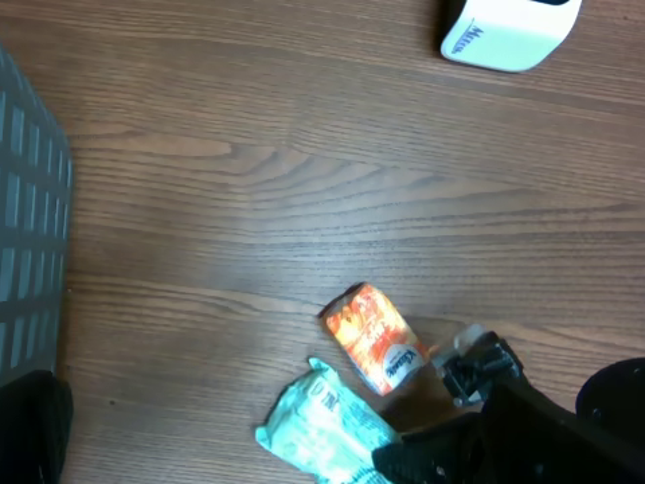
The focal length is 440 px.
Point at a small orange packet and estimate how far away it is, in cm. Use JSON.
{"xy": [374, 335], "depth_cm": 33.8}
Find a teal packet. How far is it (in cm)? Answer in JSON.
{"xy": [323, 430], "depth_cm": 33.4}
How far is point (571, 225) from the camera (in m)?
0.39
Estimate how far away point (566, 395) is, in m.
0.38
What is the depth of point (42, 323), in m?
0.28
